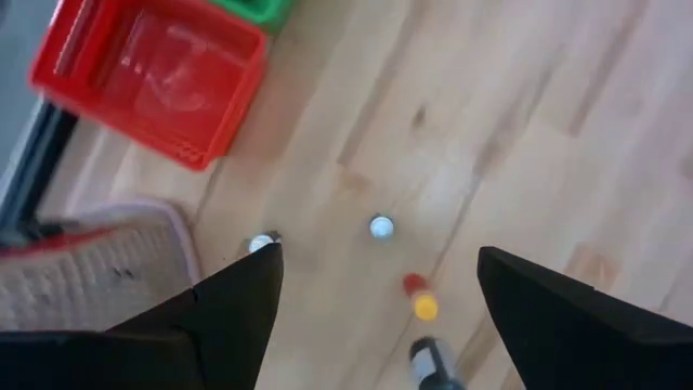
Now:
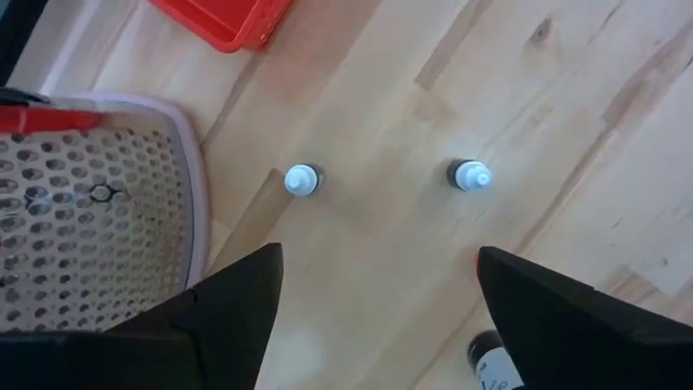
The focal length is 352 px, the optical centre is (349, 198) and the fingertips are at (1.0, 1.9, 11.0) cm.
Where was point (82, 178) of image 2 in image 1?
[102, 268]
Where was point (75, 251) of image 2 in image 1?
[100, 322]
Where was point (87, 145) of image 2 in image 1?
[105, 245]
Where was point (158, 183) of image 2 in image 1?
[160, 260]
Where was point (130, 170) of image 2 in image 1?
[138, 255]
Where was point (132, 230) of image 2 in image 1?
[143, 298]
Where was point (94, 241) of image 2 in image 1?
[114, 311]
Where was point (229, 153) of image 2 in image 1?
[210, 230]
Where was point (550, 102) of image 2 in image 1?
[435, 164]
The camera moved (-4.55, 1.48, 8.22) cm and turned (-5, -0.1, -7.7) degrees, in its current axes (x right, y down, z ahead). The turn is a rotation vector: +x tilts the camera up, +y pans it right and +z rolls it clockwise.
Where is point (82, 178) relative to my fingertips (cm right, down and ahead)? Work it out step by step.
Same point in image 1: (102, 268)
Lens distortion: small, but the shift is too small to rely on once the turn is undone
Depth ~ 16.5 cm
Right of the camera ~ -12.7 cm
Down from the camera ~ -1.0 cm
Offset = (right, down, depth) - fingertips = (-12.7, -1.0, 16.5) - (1.0, 1.9, 11.0) = (-13.7, -2.9, 5.5) cm
Is that point where the fingertips would close? no
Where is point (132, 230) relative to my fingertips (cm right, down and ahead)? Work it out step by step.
Same point in image 1: (143, 298)
Lens distortion: small
Without the rotation = (143, 298) rotated by (5, 0.1, 7.7) degrees = (138, 238)
Parallax in y = 238 - 230 = 8 px, too small to triangulate
Depth ~ 19.0 cm
Right of the camera = (x - centre x) * depth / focal length = (132 - 349) * 19.0 / 352 = -11.7 cm
Down from the camera = (y - centre y) * depth / focal length = (230 - 198) * 19.0 / 352 = 1.7 cm
Offset = (right, down, depth) - fingertips = (-11.7, 1.7, 19.0) - (1.0, 1.9, 11.0) = (-12.7, -0.2, 8.0) cm
Is that point where the fingertips would close? no
